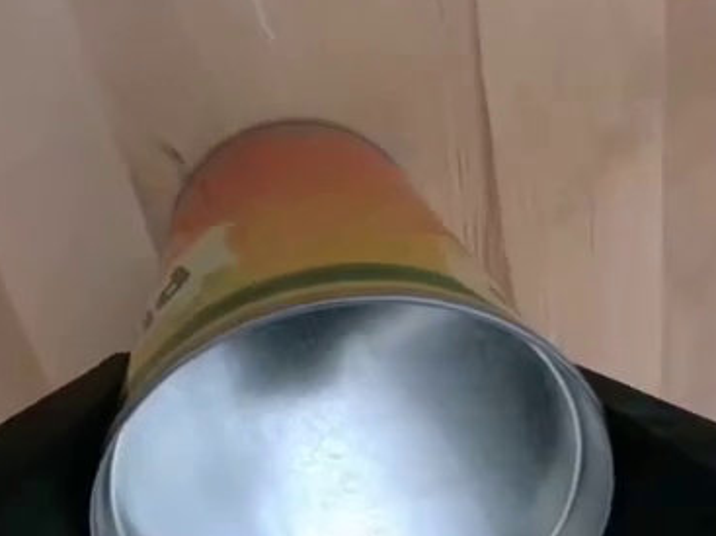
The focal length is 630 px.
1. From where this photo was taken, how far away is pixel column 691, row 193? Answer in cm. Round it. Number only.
19
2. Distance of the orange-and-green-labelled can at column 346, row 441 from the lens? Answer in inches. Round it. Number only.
3
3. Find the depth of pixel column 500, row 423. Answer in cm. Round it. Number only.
9
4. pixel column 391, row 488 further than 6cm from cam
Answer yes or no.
Yes.
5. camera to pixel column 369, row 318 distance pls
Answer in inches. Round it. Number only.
3
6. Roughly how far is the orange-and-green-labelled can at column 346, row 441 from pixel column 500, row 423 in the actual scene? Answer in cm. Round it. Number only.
2
